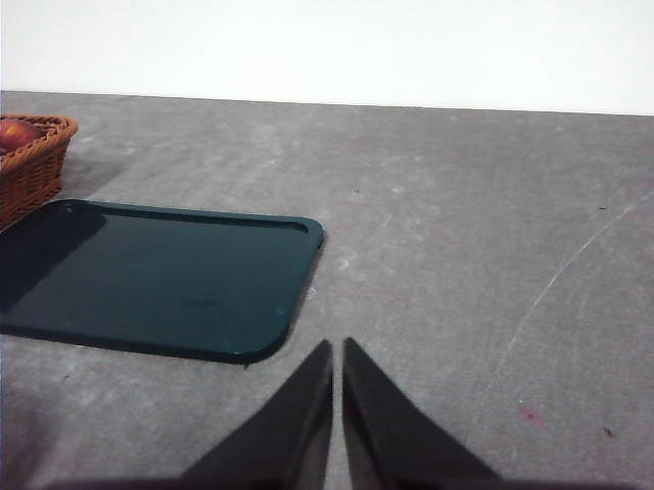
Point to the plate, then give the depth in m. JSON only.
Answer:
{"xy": [153, 277], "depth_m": 0.341}

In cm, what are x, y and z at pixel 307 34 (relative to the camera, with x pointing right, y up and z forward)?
(-4.0, 30.0, 66.0)

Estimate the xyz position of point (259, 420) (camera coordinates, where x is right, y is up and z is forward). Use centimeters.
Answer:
(-1.3, -3.1, 8.2)

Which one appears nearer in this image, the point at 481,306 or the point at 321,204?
the point at 481,306

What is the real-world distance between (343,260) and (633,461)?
21.6 cm

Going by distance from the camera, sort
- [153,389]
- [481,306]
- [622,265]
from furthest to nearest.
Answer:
[622,265], [481,306], [153,389]

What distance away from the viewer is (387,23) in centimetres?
63.5

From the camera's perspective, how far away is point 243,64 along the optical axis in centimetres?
70.0

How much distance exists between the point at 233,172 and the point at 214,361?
276 millimetres

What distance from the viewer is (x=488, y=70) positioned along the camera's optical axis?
0.644 meters

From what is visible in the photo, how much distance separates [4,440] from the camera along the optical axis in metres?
0.233

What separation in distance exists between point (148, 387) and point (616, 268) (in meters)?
0.333

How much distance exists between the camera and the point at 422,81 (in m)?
0.665

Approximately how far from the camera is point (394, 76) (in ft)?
2.194

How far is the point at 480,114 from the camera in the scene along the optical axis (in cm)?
65.2

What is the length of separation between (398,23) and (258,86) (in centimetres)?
22.7

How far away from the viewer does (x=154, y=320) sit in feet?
0.992

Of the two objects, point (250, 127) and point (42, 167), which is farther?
point (250, 127)
